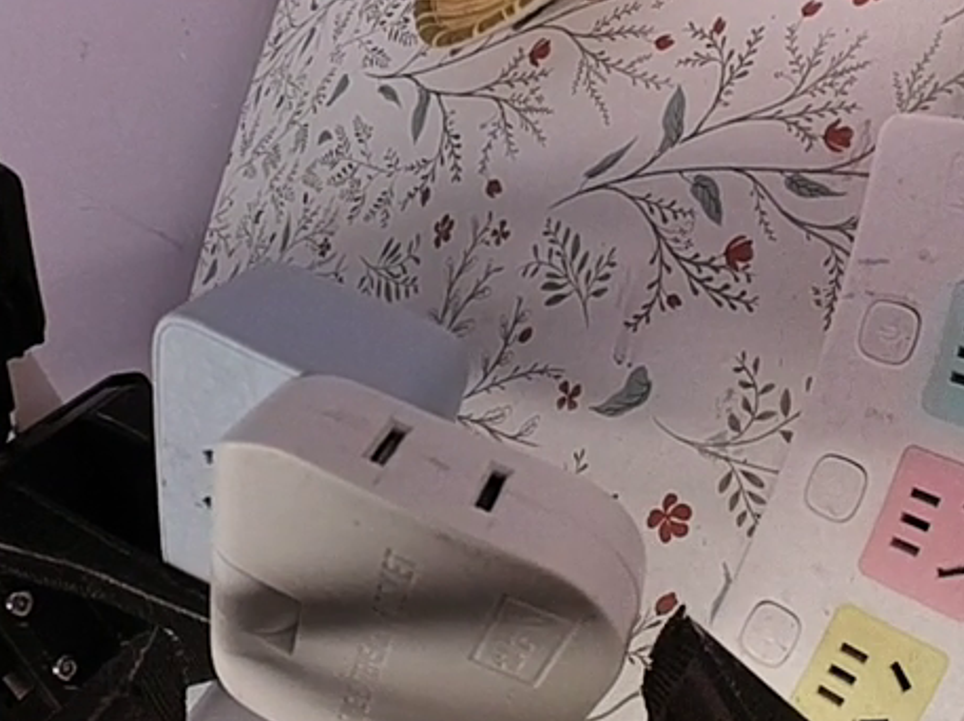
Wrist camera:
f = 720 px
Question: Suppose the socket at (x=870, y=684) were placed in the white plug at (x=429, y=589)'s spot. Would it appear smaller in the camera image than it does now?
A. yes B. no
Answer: B

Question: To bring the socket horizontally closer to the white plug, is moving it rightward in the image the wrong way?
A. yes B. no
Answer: A

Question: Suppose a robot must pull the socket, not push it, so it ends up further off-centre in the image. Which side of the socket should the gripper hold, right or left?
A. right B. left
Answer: A

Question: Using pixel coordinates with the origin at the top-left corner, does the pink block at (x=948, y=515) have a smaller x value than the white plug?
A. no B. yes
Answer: A

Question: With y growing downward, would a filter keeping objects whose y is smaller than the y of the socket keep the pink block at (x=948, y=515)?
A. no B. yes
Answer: B

